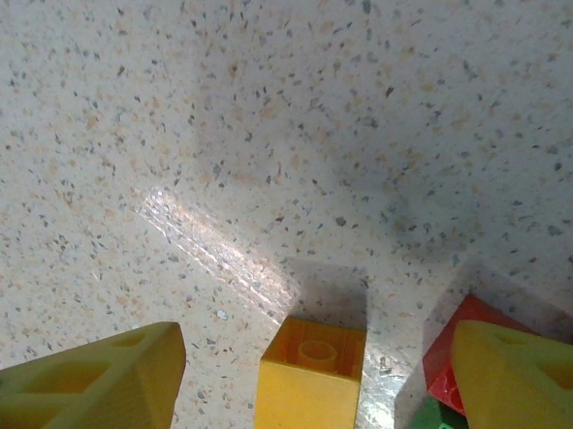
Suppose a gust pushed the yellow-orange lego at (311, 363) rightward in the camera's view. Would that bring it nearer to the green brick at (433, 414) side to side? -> Yes
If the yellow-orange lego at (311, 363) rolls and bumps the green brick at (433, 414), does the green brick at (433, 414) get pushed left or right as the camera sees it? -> Right
